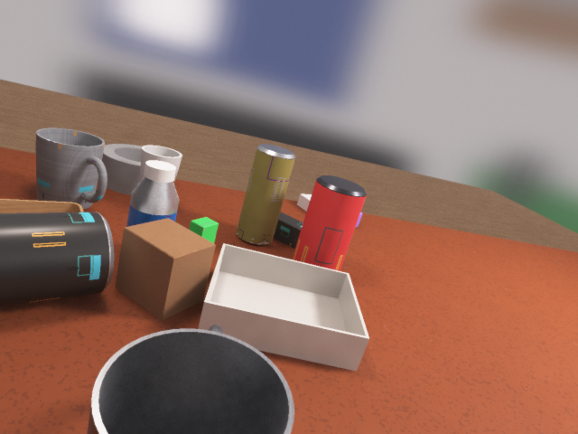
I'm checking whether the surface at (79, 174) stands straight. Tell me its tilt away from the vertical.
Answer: 4°
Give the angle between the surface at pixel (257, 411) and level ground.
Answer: 90°
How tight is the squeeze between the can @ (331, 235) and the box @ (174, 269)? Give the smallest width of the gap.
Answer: 157 mm
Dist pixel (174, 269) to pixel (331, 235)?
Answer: 216 mm
